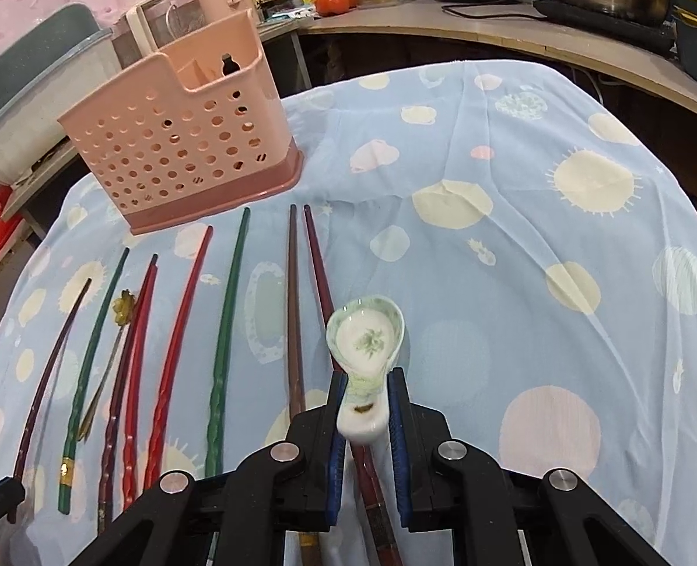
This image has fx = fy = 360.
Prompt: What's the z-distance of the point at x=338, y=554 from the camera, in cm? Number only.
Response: 11.7

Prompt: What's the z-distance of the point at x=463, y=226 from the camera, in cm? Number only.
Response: 20.6

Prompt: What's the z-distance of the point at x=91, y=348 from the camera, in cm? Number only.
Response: 23.2

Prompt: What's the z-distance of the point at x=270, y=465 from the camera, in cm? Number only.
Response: 6.7

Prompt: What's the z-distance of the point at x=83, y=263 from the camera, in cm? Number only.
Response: 31.4

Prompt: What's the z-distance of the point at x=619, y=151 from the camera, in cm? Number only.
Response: 21.2

